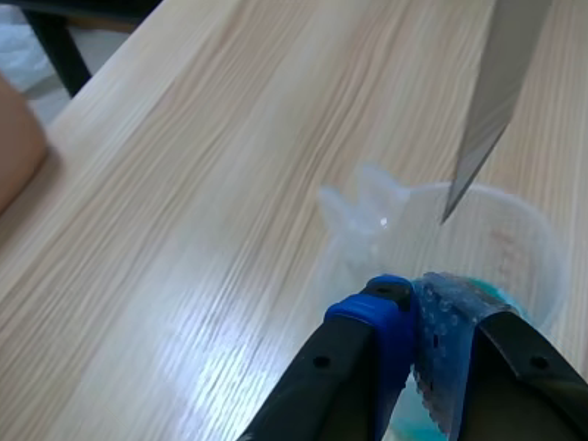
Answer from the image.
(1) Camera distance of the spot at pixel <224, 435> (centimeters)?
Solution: Roughly 28 centimeters
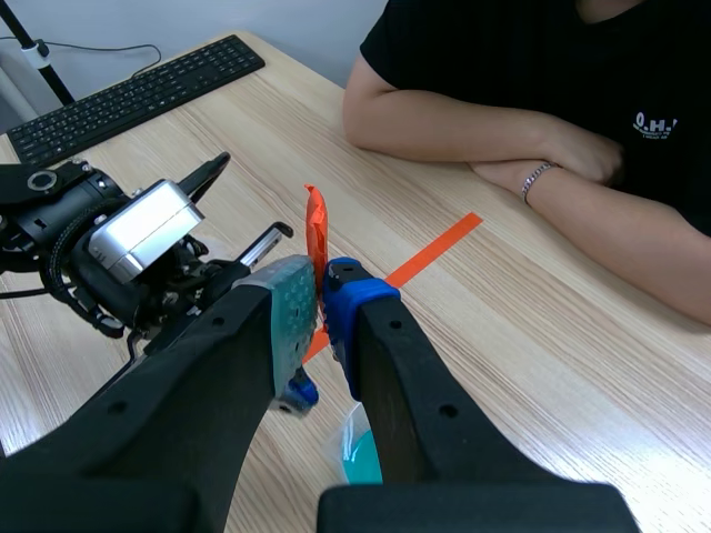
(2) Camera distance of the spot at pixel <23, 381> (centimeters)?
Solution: Roughly 45 centimeters
